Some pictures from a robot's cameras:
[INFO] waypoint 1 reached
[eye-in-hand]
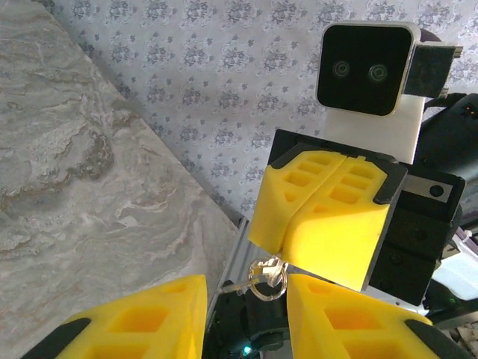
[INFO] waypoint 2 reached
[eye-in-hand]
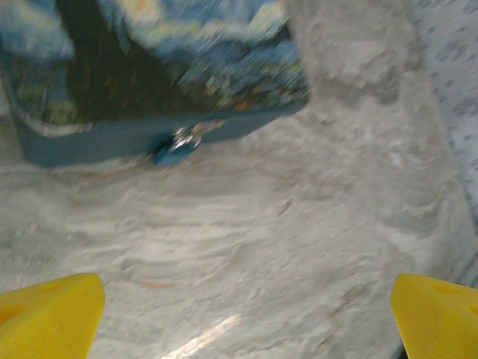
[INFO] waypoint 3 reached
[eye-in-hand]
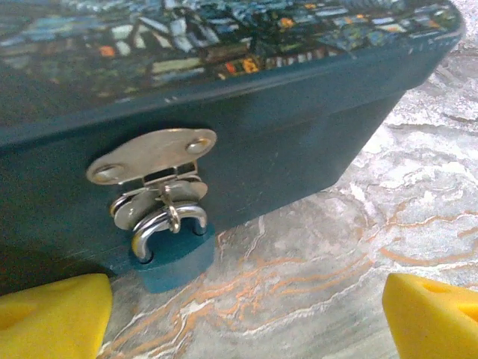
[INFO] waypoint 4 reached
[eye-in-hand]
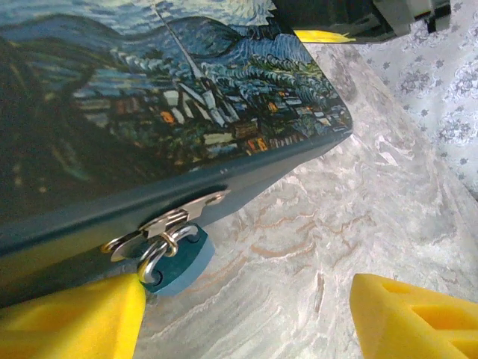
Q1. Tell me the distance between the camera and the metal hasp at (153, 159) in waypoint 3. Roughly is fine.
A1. 5 centimeters

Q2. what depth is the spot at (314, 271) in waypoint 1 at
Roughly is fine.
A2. 10 centimeters

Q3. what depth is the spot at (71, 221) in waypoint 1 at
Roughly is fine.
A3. 40 centimeters

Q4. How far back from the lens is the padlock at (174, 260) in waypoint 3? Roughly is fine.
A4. 8 centimeters

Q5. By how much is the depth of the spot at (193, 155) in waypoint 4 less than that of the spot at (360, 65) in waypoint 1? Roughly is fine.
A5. 8 centimeters

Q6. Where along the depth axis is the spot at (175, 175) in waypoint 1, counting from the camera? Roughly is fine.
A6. 63 centimeters

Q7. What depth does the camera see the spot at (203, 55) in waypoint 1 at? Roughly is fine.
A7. 62 centimeters

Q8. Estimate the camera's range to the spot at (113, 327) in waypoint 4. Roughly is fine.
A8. 7 centimeters

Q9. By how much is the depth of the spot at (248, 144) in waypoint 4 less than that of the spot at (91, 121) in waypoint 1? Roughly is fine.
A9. 45 centimeters

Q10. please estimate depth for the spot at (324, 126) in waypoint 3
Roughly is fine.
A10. 8 centimeters

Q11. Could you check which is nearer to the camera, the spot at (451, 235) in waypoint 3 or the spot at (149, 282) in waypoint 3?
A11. the spot at (149, 282) in waypoint 3

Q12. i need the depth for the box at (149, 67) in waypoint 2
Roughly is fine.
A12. 14 centimeters

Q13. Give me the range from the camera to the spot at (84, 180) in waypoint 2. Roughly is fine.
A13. 18 centimeters

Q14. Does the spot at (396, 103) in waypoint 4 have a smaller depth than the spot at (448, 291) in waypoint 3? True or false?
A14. false

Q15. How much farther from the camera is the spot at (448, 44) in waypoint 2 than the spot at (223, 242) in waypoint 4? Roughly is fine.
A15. 44 centimeters

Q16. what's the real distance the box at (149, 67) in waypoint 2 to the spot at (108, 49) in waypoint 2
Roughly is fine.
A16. 2 centimeters

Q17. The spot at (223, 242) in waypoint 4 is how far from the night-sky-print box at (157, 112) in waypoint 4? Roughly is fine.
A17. 9 centimeters

